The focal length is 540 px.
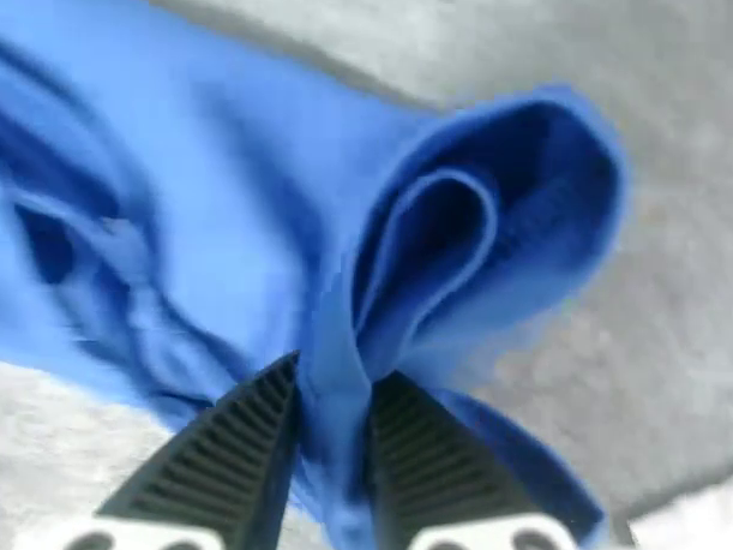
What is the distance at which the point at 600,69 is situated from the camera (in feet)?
0.47

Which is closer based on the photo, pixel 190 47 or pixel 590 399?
pixel 190 47

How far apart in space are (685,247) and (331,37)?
12.2 cm

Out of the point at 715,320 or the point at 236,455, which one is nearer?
the point at 236,455

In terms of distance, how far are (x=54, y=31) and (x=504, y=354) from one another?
160 millimetres

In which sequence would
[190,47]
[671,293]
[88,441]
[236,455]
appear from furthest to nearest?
[88,441] > [671,293] > [190,47] > [236,455]

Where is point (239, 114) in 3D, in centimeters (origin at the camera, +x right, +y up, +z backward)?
(-3.2, 4.0, -13.7)

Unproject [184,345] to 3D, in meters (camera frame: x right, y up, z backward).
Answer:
(-0.054, -0.021, -0.162)

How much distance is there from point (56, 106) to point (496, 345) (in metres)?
0.15

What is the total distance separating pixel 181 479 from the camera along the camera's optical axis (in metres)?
0.09

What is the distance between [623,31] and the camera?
0.457ft

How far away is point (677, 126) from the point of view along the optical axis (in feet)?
0.49

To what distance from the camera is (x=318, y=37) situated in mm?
142

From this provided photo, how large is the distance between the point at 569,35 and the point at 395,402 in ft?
0.34

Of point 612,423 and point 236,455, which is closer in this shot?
point 236,455

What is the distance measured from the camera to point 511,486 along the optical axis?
8.6cm

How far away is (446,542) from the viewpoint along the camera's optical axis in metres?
0.07

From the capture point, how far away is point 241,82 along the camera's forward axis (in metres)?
0.13

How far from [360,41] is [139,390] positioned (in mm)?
123

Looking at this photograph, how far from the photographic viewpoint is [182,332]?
0.532 ft

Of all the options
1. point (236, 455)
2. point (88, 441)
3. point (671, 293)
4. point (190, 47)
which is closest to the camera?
point (236, 455)

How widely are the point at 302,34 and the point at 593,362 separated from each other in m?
0.14

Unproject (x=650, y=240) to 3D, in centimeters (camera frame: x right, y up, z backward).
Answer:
(8.7, 1.0, -16.5)
